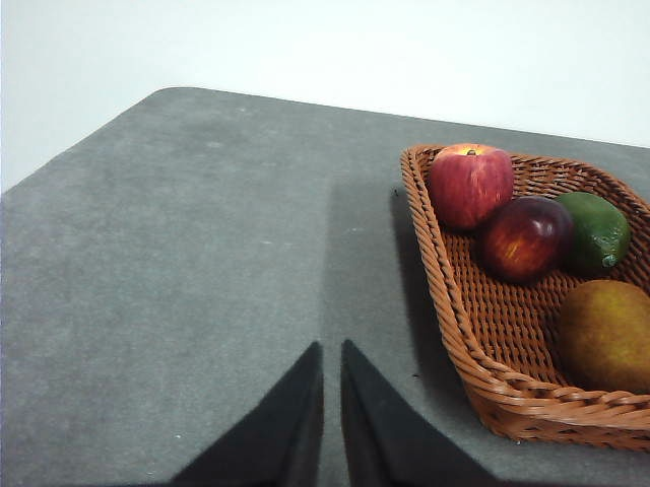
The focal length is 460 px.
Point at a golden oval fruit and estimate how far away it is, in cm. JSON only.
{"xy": [606, 335], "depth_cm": 24.6}
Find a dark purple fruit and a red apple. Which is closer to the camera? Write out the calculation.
Dark purple fruit: pixel (526, 237), depth ~ 31.7 cm
Red apple: pixel (470, 185), depth ~ 36.1 cm
Depths: 31.7 < 36.1
Answer: dark purple fruit
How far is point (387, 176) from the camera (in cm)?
51.1
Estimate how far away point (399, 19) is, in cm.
63.6
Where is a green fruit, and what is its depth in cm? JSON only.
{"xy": [597, 229], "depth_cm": 33.7}
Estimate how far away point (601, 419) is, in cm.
18.9
